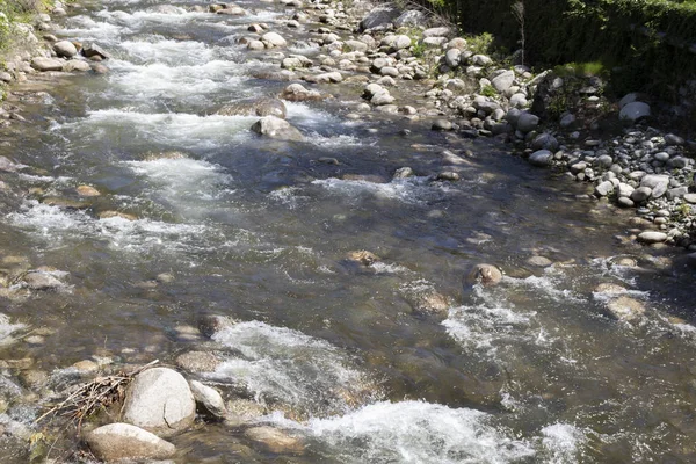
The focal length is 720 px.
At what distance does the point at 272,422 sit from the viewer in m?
5.57

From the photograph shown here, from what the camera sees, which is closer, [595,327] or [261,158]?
[595,327]

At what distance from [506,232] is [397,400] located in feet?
13.5

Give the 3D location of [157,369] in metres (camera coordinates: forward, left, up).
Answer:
(5.53, 1.46, -1.05)

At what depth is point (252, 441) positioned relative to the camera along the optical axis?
207 inches

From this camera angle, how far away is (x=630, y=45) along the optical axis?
488 inches

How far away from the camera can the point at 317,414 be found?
226 inches

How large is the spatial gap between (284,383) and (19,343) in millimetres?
2330

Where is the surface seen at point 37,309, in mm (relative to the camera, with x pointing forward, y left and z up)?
(6781, 2919, -726)

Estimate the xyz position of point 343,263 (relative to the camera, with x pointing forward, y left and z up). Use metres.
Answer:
(8.30, 0.05, -0.37)

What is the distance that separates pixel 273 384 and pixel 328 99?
31.2 feet

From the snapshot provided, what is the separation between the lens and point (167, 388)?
540cm

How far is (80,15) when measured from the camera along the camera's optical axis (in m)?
18.5

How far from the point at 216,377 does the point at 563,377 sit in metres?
3.11

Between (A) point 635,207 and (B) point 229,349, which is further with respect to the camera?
(A) point 635,207

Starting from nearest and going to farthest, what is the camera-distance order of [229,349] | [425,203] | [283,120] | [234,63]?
[229,349]
[425,203]
[283,120]
[234,63]

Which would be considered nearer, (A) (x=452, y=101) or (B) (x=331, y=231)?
(B) (x=331, y=231)

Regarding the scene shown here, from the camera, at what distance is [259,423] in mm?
5516

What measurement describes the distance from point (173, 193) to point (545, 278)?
4.97 m

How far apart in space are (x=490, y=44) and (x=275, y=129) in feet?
21.1

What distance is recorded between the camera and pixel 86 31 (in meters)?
17.2

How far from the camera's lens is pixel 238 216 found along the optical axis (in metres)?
9.31

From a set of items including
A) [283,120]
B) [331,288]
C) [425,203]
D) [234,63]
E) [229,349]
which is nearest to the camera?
[229,349]
